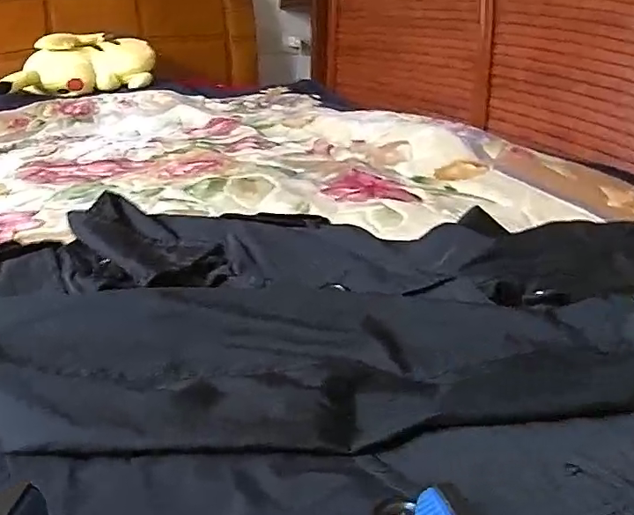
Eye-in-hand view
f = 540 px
Which is nearer to us in this shot, pixel <126, 512> or pixel <544, 396>?
Answer:
pixel <126, 512>
How far back from the lens is pixel <173, 109>? A rough figure will do.
Answer:
137 cm
What's the depth to pixel <461, 3>? A rough figure will do.
Answer:
117 cm
